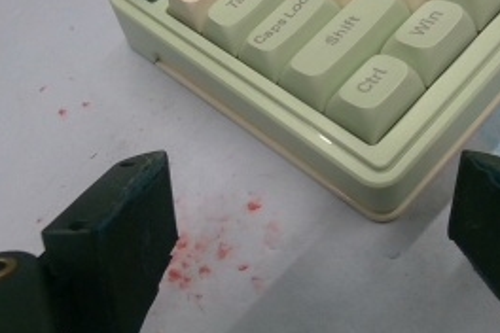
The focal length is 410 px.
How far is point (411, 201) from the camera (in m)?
0.121
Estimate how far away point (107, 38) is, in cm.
19.8
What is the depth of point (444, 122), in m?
0.108
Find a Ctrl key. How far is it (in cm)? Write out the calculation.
Position in the image: (381, 89)
Edges: (347, 128), (404, 64)
Apparent size = √((404 − 347)² + (128 − 64)²) = 86 px
True size ≈ 2.2 cm
Distance = focal length × true size ÷ apparent size = 410 × 2.2 ÷ 86 = 10.5 cm
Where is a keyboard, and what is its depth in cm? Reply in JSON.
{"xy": [360, 67], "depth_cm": 11.7}
